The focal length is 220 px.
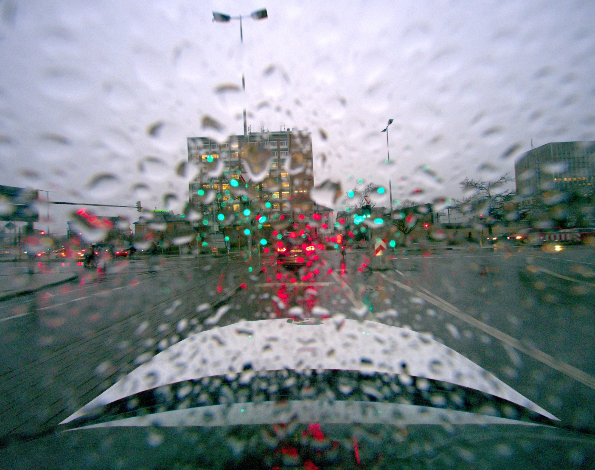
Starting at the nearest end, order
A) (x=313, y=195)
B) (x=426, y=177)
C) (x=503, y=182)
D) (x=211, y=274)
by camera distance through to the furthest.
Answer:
(x=426, y=177), (x=211, y=274), (x=503, y=182), (x=313, y=195)

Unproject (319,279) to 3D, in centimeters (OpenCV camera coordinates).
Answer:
(76, 193, 959)

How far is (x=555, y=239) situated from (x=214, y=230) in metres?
34.7

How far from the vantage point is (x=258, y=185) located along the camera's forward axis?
34.7ft

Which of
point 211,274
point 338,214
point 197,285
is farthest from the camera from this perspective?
point 211,274

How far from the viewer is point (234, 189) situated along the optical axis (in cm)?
1044

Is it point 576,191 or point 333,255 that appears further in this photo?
point 576,191

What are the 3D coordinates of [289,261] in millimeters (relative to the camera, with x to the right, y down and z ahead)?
(-519, 1202, 9717)

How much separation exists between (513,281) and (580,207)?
5951 centimetres

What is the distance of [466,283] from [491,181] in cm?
5088

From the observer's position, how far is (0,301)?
721 cm

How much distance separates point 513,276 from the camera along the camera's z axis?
7.45 m

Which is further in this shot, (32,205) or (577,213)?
(577,213)

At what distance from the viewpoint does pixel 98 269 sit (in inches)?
728

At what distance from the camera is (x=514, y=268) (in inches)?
355

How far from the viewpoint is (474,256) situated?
41.4ft

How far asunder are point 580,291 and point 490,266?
162 inches

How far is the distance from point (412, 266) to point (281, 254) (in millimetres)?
5709

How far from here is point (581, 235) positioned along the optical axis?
759 inches

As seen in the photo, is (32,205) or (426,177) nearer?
(426,177)

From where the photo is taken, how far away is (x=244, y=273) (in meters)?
9.15

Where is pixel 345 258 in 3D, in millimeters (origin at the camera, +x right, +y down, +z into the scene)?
(2061, 1180, 10504)

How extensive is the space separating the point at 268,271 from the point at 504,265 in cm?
1034
